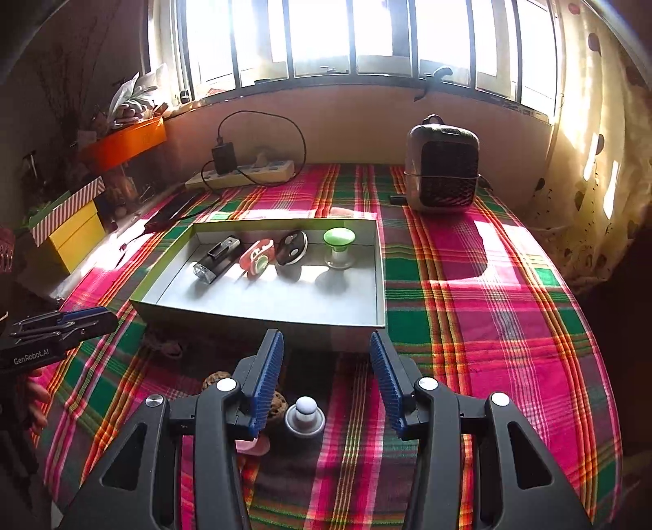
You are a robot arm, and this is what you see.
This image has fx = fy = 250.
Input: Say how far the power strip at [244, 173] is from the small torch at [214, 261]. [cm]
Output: 30.4
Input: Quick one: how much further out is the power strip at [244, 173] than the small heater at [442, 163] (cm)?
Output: 19.2
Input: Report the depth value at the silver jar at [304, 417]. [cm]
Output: 13.6
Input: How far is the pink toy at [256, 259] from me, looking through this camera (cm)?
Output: 26.5
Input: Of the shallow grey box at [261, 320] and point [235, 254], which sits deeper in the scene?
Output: point [235, 254]
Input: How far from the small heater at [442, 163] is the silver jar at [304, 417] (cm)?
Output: 33.6
